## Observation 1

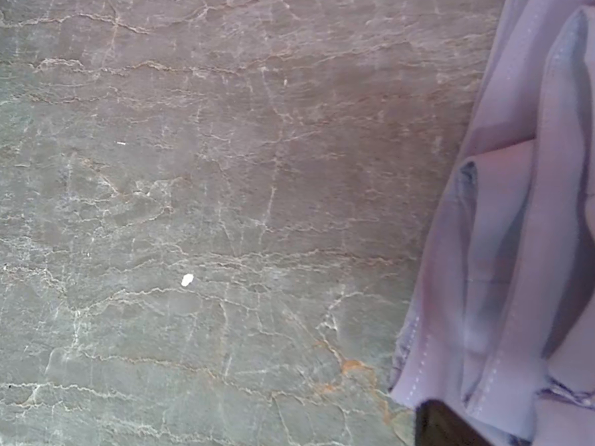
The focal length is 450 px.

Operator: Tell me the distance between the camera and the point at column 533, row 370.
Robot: 213 mm
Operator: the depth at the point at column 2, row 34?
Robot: 310 mm
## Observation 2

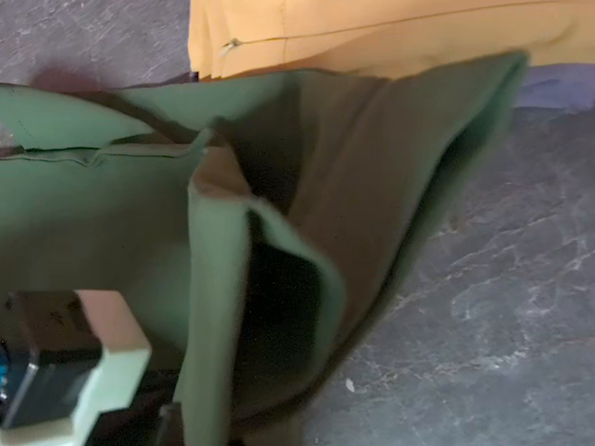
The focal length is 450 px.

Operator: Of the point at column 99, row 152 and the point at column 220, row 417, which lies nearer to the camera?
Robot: the point at column 220, row 417
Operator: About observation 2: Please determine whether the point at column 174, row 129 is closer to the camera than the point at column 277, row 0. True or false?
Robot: false
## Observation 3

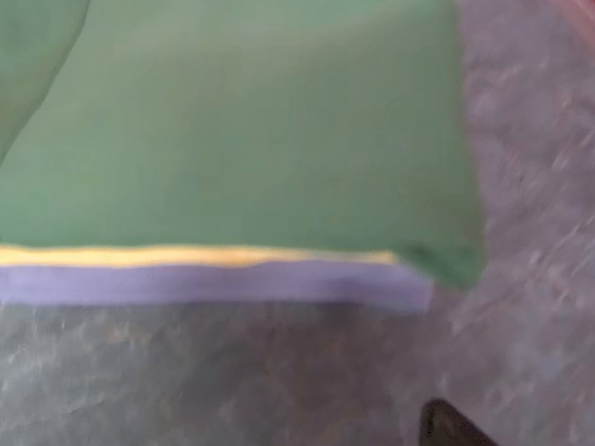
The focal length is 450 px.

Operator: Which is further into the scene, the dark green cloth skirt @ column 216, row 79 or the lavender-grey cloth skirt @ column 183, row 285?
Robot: the lavender-grey cloth skirt
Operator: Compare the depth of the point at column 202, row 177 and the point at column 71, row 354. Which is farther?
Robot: the point at column 71, row 354
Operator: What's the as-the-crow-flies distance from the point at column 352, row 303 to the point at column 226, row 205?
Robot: 85 mm
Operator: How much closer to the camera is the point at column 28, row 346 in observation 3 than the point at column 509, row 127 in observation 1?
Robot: 81 mm
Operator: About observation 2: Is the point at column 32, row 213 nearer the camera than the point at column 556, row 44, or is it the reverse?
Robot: the point at column 556, row 44
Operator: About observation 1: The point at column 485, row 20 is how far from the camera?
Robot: 286 mm
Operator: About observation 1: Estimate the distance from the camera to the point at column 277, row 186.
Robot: 265 mm
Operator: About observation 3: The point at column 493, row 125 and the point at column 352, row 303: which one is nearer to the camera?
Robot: the point at column 352, row 303
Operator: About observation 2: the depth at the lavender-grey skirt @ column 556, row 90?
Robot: 253 mm
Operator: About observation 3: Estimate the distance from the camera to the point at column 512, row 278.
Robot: 211 mm
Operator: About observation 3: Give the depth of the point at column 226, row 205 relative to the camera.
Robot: 135 mm
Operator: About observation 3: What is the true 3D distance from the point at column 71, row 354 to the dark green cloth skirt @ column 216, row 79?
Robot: 123 mm
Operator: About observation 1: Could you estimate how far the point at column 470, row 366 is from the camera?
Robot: 233 mm
